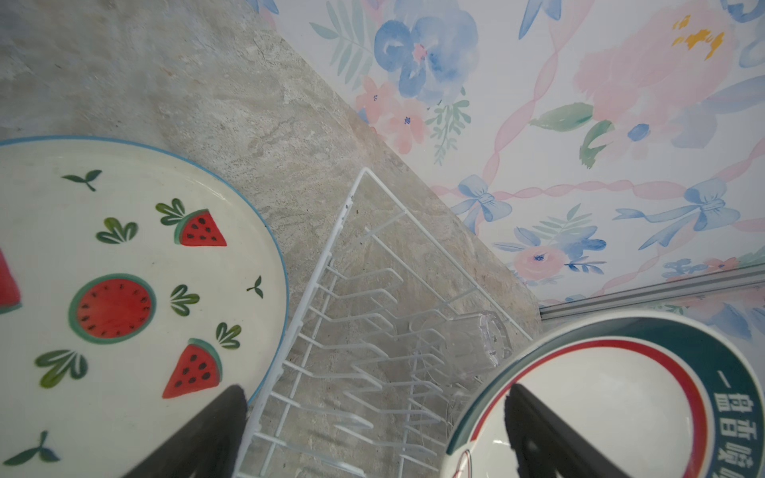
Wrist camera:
**Question:** Which side of the frame, left or right, is free of the green-and-red rimmed plate at [599, 406]?
**Answer:** Left

**Question:** If the green-and-red rimmed plate at [599, 406] had to be moved to sit on the centre marker, should it go left or right?
**Answer:** Left

